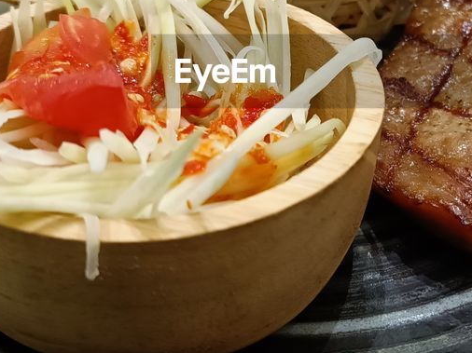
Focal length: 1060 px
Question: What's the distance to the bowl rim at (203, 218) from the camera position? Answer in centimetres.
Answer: about 23.5 cm

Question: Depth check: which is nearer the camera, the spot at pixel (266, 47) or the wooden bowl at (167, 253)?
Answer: the wooden bowl at (167, 253)

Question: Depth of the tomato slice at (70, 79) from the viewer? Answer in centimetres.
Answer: about 26.1 cm

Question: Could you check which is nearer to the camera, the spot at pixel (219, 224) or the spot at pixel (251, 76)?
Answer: the spot at pixel (219, 224)

